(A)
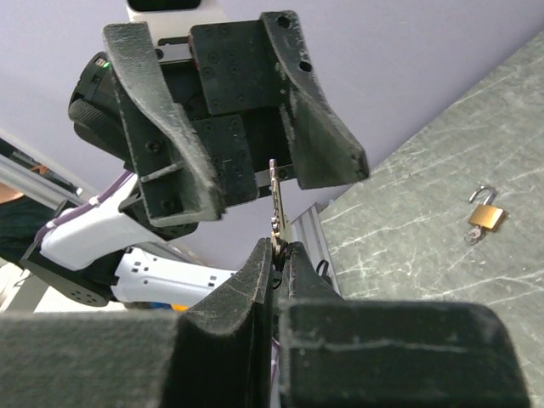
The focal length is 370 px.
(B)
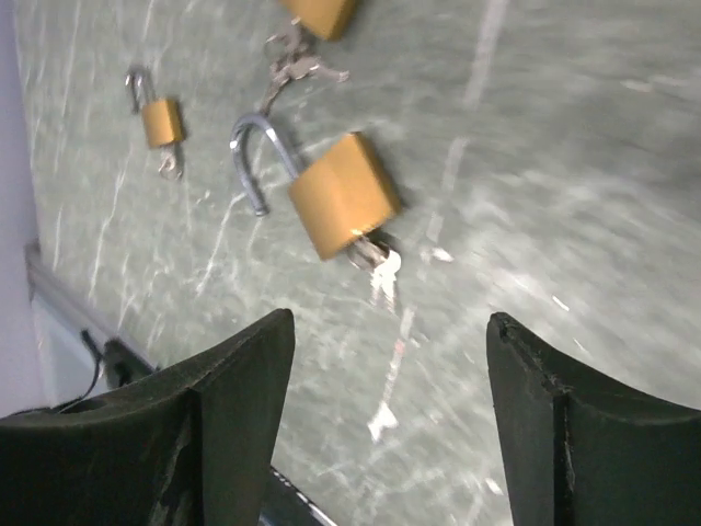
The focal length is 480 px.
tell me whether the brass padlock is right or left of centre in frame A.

Right

